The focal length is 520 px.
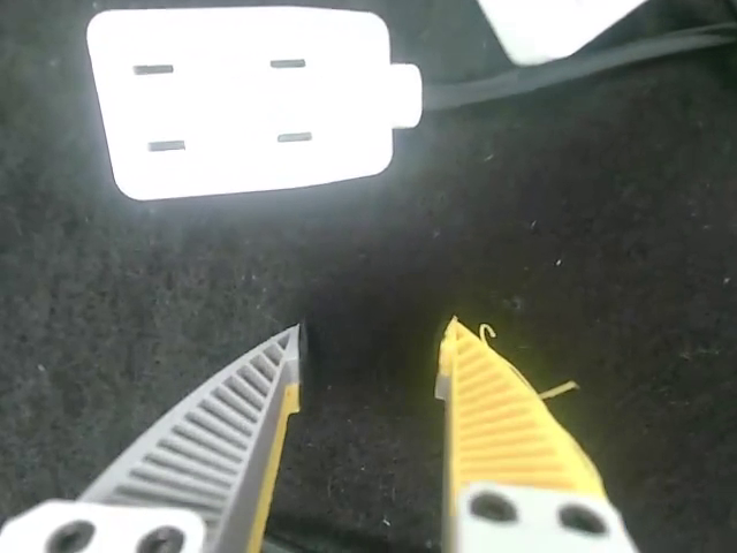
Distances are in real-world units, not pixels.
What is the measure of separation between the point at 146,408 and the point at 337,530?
0.192ft

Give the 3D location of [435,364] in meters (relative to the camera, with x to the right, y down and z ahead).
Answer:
(0.019, 0.023, 0.126)

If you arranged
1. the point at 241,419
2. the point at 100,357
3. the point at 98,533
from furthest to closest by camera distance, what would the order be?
the point at 100,357
the point at 241,419
the point at 98,533

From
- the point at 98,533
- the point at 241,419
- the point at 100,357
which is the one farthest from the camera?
the point at 100,357

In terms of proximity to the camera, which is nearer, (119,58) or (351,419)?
(119,58)

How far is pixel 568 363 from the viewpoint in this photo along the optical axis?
128 mm

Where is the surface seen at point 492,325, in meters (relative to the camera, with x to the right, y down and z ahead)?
(0.032, 0.014, 0.124)

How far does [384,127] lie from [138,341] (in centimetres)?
7.3

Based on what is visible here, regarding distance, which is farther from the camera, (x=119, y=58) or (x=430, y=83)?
(x=430, y=83)

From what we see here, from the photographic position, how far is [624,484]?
140mm

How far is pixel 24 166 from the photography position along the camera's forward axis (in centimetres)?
10.6

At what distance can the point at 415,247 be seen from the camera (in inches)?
4.61

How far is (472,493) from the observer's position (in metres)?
0.075

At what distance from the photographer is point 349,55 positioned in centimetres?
8.9

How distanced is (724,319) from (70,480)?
0.164 m

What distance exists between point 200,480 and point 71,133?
7.3 cm

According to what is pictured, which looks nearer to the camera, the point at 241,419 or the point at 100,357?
the point at 241,419

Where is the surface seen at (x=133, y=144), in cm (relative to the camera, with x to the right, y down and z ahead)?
(-3.6, -2.0, 8.6)

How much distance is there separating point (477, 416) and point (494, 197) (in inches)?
1.88

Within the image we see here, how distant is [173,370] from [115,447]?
25 mm

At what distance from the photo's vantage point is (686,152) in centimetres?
11.5

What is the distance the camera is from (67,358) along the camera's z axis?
0.390 feet

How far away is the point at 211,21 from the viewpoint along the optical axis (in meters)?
0.083
